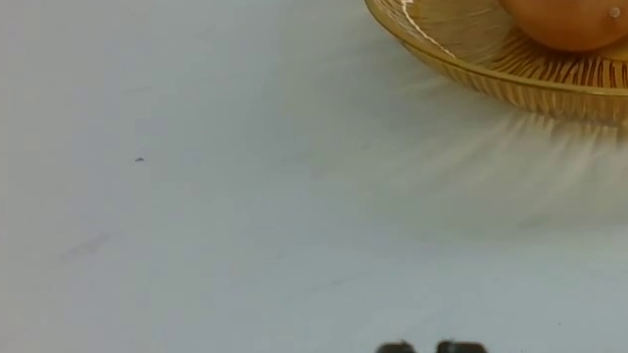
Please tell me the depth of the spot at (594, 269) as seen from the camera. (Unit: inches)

10.9

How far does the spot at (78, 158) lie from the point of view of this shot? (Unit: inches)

15.5

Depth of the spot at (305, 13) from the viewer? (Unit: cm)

44.2

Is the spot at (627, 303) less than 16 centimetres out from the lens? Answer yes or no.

no

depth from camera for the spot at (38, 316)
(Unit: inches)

12.8

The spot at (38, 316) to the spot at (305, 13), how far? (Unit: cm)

19.7

